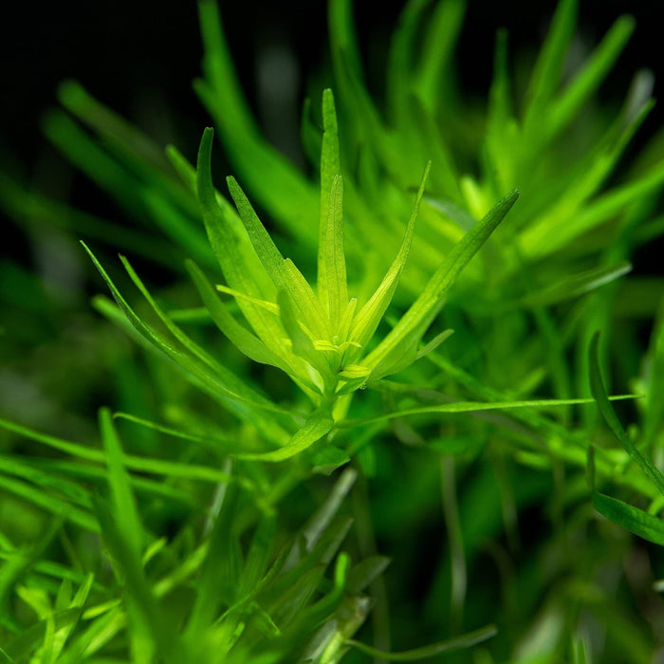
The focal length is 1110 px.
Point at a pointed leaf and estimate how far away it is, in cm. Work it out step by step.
Location: (325, 186)
Edge pixels: (323, 307), (331, 91)
Span in the image = sqrt((331 - 323)^2 + (307 - 91)^2) = 216 px
Real span ≈ 2.5 cm
Distance from the camera = focal length * real span / span in the image = 1110 * 2.5 / 216 = 12.8 cm
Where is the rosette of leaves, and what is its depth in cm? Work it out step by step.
Location: (296, 307)
Edge pixels: (121, 307), (444, 296)
Span in the image = sqrt((444 - 121)^2 + (307 - 296)^2) = 323 px
Real span ≈ 3.7 cm
Distance from the camera = focal length * real span / span in the image = 1110 * 3.7 / 323 = 12.7 cm
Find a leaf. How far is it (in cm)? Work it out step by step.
Location: (470, 409)
Edge pixels: (339, 423), (635, 395)
Span in the image = sqrt((635 - 339)^2 + (423 - 395)^2) = 297 px
Real span ≈ 3.3 cm
Distance from the camera = focal length * real span / span in the image = 1110 * 3.3 / 297 = 12.3 cm
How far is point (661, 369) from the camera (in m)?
0.148
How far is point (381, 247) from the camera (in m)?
0.162
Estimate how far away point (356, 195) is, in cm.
15.6
